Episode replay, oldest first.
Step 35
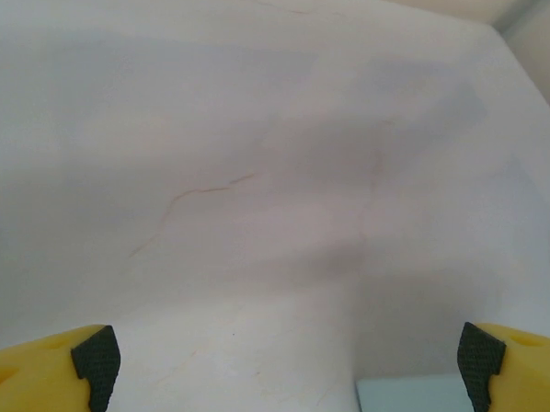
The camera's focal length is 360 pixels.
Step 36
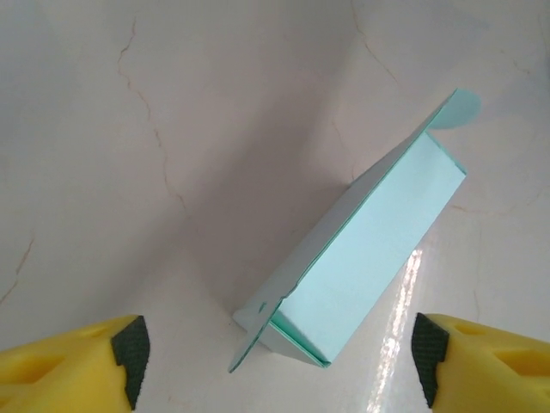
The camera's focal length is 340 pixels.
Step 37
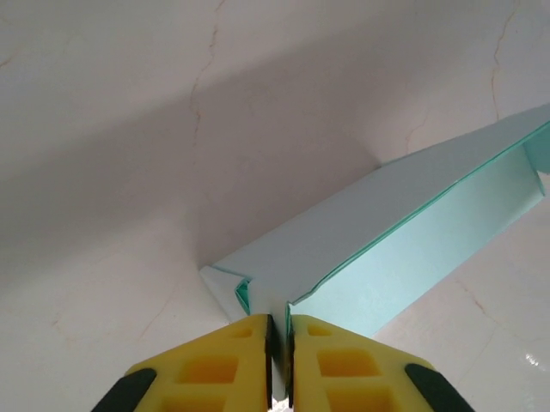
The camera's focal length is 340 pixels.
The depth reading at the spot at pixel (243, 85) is 23 cm.
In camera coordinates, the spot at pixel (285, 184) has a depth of 23 cm.
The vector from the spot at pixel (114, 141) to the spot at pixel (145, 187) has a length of 3 cm.
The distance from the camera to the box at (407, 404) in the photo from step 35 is 25 cm.
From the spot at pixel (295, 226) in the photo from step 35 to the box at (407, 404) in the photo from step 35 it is 15 cm.
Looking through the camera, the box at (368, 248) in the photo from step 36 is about 18 cm away.
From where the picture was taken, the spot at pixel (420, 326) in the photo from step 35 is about 29 cm away.
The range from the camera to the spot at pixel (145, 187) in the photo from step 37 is 20 cm.
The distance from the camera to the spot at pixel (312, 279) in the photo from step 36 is 16 cm.
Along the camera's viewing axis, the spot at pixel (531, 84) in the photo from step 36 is 41 cm out.
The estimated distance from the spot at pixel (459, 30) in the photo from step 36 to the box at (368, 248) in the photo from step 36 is 40 cm.
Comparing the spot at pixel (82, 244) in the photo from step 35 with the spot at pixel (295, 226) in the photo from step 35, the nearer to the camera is the spot at pixel (82, 244) in the photo from step 35.
